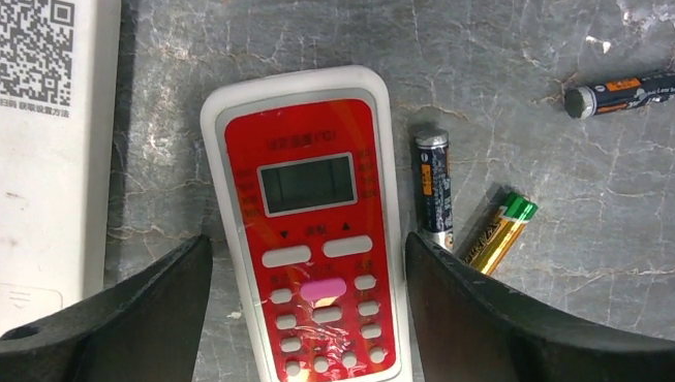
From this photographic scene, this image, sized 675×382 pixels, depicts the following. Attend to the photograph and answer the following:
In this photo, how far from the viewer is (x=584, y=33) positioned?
0.142 m

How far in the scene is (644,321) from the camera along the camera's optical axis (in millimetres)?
184

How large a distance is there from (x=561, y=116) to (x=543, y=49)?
0.077 feet

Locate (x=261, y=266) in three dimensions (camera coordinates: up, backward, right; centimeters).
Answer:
(-2.3, -13.5, -2.4)

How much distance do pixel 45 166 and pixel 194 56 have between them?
51 mm

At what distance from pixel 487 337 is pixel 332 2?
99 millimetres

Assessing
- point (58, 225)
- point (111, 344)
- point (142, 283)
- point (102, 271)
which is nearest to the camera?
point (111, 344)

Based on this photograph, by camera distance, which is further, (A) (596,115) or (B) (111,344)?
(A) (596,115)

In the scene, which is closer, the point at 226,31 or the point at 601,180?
the point at 226,31

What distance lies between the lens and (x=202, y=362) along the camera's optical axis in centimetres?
16.5

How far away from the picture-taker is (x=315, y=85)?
121 mm

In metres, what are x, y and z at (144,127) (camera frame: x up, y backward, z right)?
(0.020, -0.134, -0.060)

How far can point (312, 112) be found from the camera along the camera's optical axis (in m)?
0.122

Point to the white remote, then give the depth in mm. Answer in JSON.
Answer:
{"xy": [27, 136], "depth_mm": 110}

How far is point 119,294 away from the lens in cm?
9.1

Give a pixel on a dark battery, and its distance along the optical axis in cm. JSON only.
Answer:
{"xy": [431, 187], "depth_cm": 14.4}

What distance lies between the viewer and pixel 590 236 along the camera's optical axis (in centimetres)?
16.7

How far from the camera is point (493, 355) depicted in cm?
7.8

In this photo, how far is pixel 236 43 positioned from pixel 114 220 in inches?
2.75

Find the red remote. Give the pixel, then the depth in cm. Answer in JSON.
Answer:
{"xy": [311, 250], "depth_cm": 13.5}

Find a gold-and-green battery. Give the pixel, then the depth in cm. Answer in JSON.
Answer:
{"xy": [498, 234], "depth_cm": 15.3}
